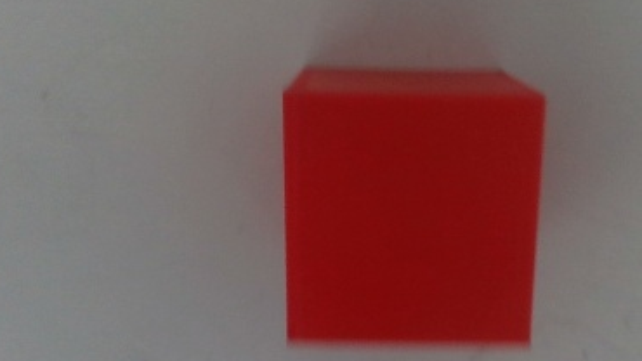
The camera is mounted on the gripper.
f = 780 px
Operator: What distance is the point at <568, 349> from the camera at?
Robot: 0.205 m
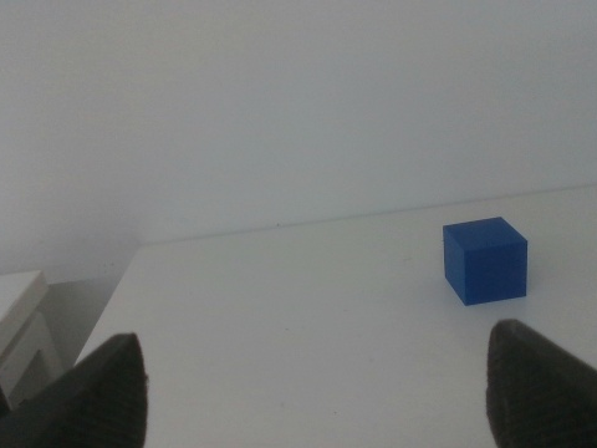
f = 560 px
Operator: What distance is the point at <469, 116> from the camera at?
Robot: 0.590 m
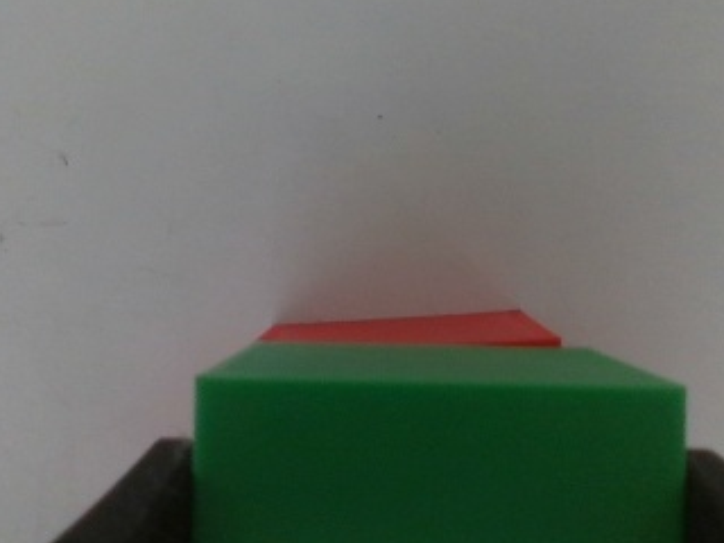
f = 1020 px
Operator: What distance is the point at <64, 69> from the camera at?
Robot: 0.198 m
